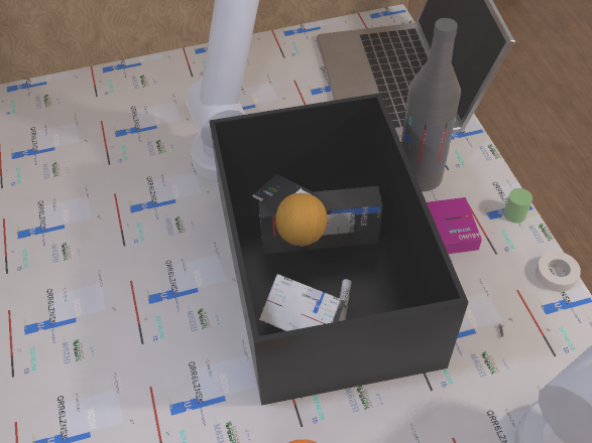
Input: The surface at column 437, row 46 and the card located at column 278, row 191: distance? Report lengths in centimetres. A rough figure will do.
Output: Approx. 30 cm.
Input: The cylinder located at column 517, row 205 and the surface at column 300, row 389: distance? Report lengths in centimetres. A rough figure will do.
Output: Approx. 45 cm.
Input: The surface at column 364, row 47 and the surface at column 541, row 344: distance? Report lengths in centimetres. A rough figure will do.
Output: Approx. 67 cm.
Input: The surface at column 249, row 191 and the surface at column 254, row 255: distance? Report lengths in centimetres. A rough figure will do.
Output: Approx. 13 cm.
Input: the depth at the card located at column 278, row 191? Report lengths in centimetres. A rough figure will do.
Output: Approx. 108 cm.
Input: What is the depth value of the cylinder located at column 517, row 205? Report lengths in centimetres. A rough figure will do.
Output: Approx. 114 cm.
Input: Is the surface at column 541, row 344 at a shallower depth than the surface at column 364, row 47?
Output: Yes.
